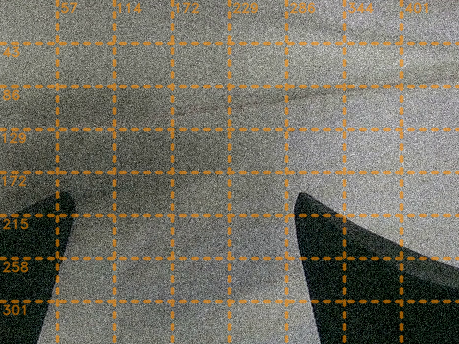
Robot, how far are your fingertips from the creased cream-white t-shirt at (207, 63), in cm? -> About 5.6 centimeters straight-line.
